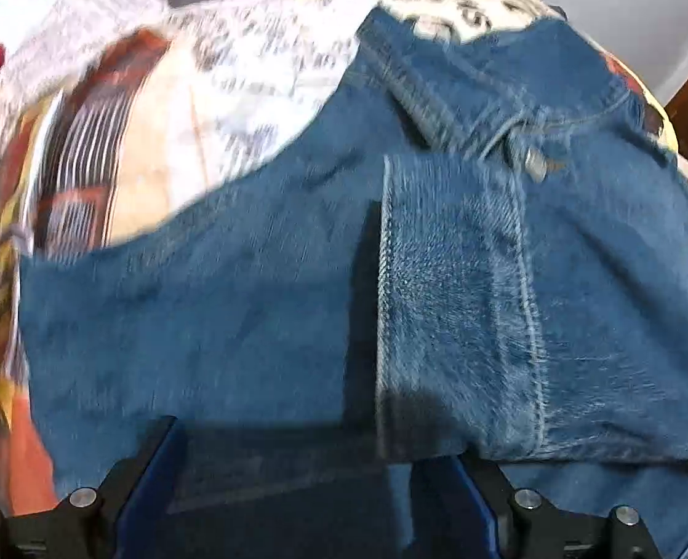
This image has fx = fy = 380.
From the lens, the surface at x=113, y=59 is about 7.3 inches away.
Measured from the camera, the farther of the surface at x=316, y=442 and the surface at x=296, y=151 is the surface at x=296, y=151.
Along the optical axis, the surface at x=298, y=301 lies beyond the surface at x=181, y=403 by 0.9 inches.
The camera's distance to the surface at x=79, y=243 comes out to 6.5 inches.
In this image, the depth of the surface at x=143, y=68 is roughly 7.6 inches.
